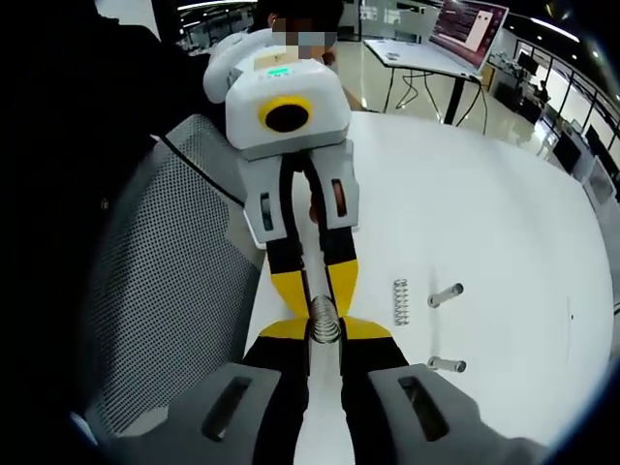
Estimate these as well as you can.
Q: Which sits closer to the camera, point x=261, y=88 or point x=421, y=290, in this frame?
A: Point x=261, y=88.
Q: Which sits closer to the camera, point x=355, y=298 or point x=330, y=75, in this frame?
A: Point x=330, y=75.
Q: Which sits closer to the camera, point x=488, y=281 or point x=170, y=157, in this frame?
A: Point x=170, y=157.
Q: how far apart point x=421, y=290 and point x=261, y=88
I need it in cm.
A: 24.2 cm.
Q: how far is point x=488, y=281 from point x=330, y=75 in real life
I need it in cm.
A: 29.5 cm.
